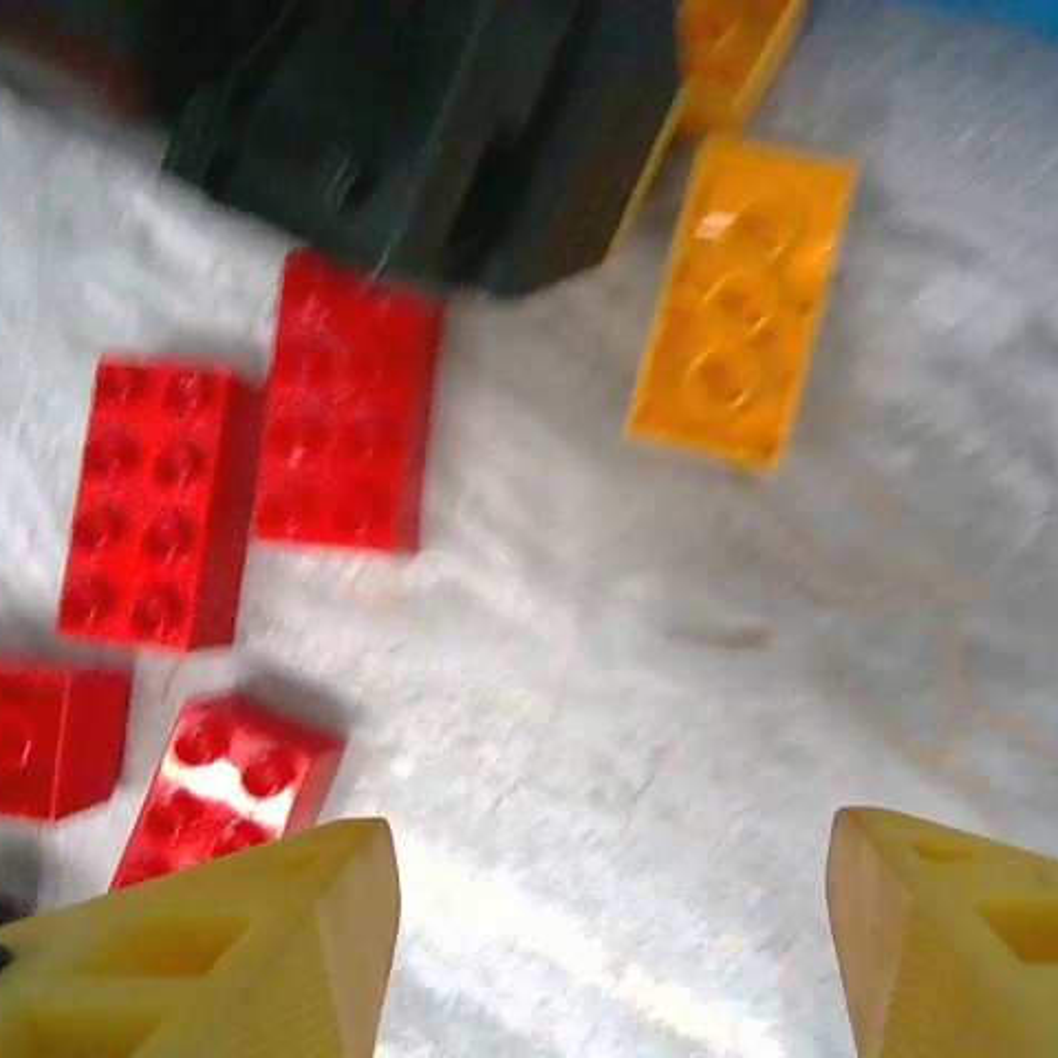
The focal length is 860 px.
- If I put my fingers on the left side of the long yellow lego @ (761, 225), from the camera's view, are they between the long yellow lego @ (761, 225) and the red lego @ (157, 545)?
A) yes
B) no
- A) yes
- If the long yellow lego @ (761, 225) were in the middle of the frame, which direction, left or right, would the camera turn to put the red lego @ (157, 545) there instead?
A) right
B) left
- B) left
